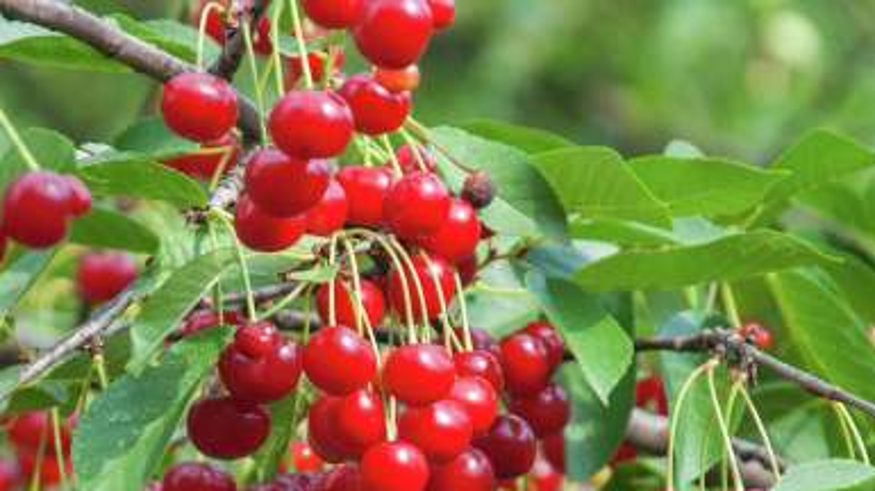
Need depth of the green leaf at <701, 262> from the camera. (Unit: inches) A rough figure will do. I'd say 26 inches.
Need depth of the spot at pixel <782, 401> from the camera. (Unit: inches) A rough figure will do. I'd say 30 inches.
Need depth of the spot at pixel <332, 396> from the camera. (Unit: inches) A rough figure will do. I'd say 25 inches.
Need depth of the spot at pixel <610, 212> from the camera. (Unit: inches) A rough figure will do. I'd say 26 inches.
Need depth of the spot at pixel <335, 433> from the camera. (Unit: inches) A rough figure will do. I'd say 25 inches.
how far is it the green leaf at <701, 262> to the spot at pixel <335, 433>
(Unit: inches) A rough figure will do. approx 4 inches
